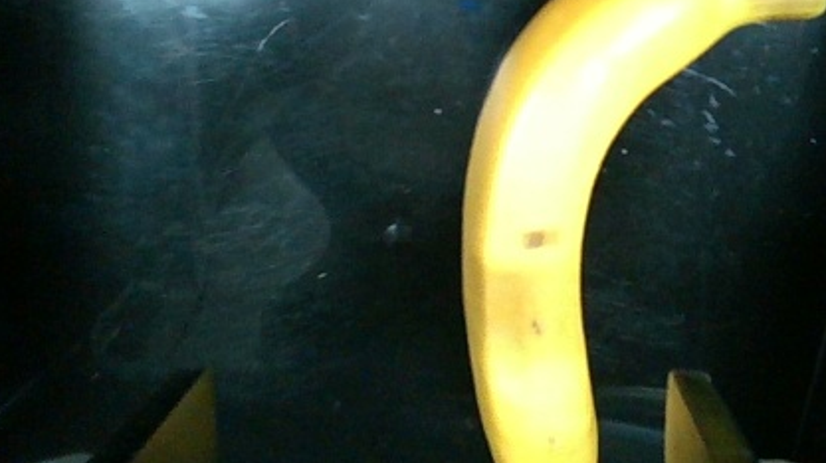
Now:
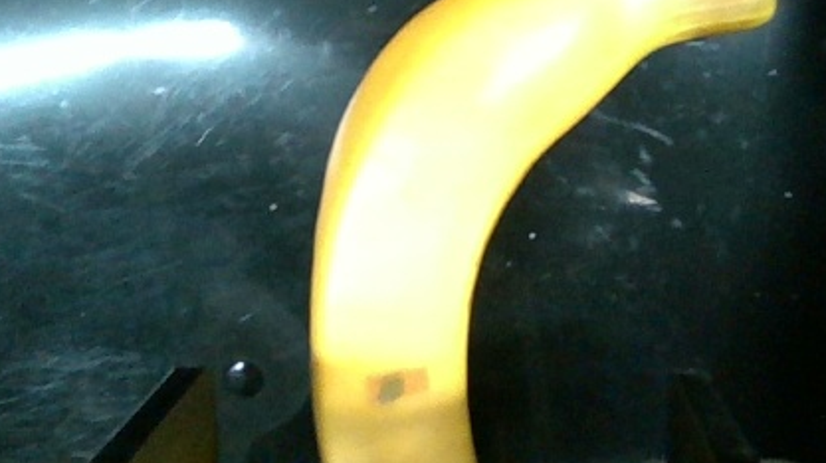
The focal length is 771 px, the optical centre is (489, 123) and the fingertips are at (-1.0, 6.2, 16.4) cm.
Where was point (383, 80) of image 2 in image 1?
[553, 29]
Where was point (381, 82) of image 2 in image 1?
[551, 30]
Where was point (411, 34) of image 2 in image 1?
out of view
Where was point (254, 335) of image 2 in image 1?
[413, 203]
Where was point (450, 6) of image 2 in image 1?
out of view
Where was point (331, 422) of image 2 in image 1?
[491, 257]
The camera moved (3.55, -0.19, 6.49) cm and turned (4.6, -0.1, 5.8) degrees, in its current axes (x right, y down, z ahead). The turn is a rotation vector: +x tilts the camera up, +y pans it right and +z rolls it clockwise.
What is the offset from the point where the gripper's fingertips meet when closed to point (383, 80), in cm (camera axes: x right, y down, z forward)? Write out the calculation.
Same point in image 1: (553, 29)
Lens distortion: small
With the camera's turn undone = (553, 29) rotated by (-4.6, 0.1, -5.8) degrees = (547, 85)
Parallax in x = 547 − 383 = 164 px
Pixels from centre = 547 − 489 = 58 px
Depth = (focal length × move right − pixels from centre × move ahead) / parallax = (771 × 3.55 − 58 × 6.49) / 164 = (2737.05 − 376.42) / 164 = 2360.63 / 164 = 14.4 cm
Right of the camera = (x − centre x) × depth / focal length = (383 − 489) × 14.4 / 771 = -2.0 cm
Down from the camera = (y − centre y) × depth / focal length = (80 − 123) × 14.4 / 771 = -0.8 cm
From the fingertips = (right, down, depth) − fingertips = (-2.0, -0.8, 14.4) − (-1.0, 6.2, 16.4) = (-1.0, -7.0, -2.0) cm
If I closed now, would that point be between the fingertips? no
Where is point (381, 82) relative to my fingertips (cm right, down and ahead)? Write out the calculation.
Same point in image 1: (551, 30)
Lens distortion: small
With the camera's turn undone = (551, 30) rotated by (-4.6, 0.1, -5.8) degrees = (545, 86)
Parallax in x = 545 − 381 = 164 px
Pixels from centre = 545 − 489 = 56 px
Depth = (focal length × move right − pixels from centre × move ahead) / parallax = (771 × 3.55 − 56 × 6.49) / 164 = (2737.05 − 363.44) / 164 = 2373.61 / 164 = 14.5 cm
Right of the camera = (x − centre x) × depth / focal length = (381 − 489) × 14.5 / 771 = -2.0 cm
Down from the camera = (y − centre y) × depth / focal length = (82 − 123) × 14.5 / 771 = -0.8 cm
From the fingertips = (right, down, depth) − fingertips = (-2.0, -0.8, 14.5) − (-1.0, 6.2, 16.4) = (-1.0, -7.0, -1.9) cm
If I closed now, would that point be between the fingertips? no
